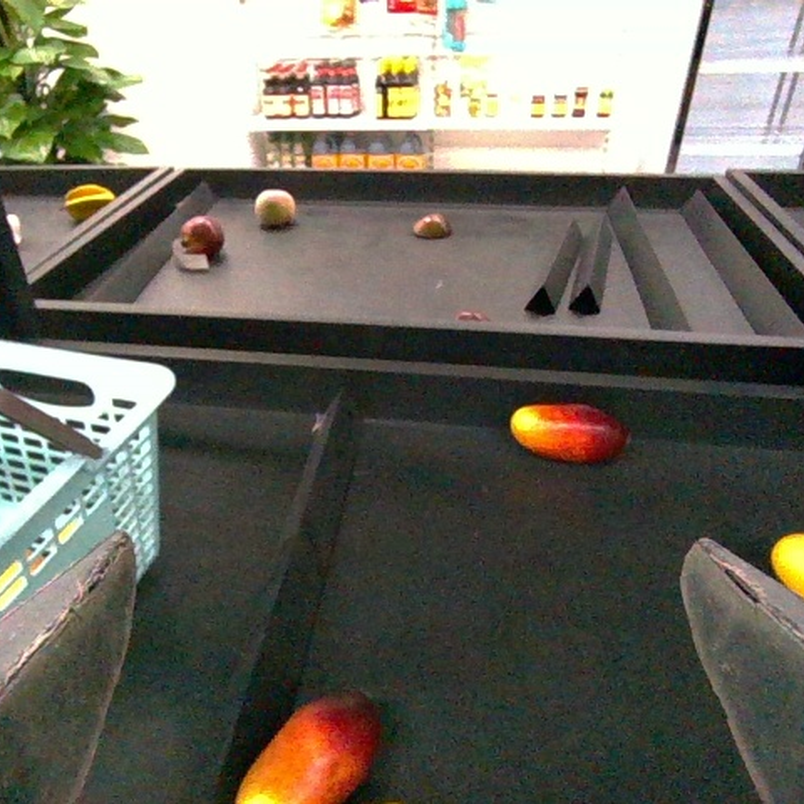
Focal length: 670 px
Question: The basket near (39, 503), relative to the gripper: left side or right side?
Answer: For the basket near (39, 503), it's left.

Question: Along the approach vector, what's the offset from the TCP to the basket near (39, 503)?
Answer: The basket near (39, 503): 26.8 cm.

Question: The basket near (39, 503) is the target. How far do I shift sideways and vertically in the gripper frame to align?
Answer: Move 21.4 cm to the left and 20.0 cm down.

